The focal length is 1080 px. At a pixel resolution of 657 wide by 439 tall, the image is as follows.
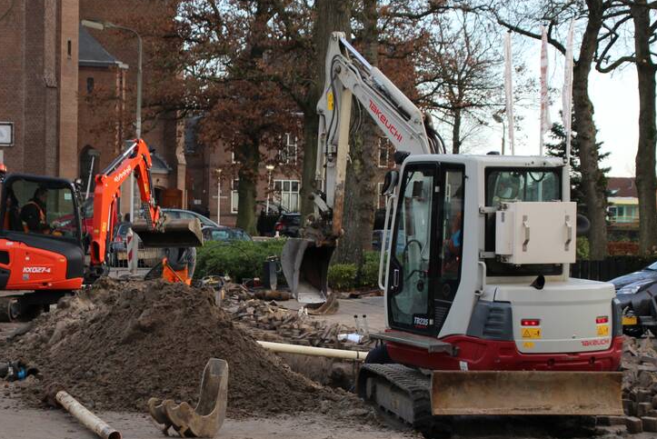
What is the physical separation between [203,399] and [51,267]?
9686 millimetres

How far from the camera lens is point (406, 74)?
37.9 meters

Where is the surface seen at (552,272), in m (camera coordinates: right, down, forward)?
(2.12, 0.50, 10.15)

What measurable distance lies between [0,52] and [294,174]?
14.5 metres

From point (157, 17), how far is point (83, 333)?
30463mm

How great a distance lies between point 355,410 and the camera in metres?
11.2

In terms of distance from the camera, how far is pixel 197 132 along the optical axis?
47040mm

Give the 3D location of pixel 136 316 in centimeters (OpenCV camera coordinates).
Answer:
(-216, 110, 1225)

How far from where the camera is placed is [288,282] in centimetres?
1566

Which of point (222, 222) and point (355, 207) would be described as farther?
point (222, 222)

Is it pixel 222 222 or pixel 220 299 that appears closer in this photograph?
pixel 220 299

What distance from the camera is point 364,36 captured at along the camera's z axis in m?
26.5

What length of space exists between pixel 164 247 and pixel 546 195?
11.4 metres

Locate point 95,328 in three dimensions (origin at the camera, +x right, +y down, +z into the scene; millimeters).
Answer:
(-2783, 1306, 12996)

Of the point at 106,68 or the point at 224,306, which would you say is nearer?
the point at 224,306

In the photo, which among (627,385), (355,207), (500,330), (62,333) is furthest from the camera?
(355,207)

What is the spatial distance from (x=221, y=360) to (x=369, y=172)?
55.8 feet

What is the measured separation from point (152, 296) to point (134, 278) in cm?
978

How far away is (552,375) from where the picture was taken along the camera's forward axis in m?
9.65

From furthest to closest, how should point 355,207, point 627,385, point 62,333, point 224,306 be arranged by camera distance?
point 355,207 > point 224,306 > point 62,333 > point 627,385

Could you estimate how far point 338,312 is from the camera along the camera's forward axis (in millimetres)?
19828

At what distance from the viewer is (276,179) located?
246ft

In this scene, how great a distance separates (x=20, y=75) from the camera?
161 feet
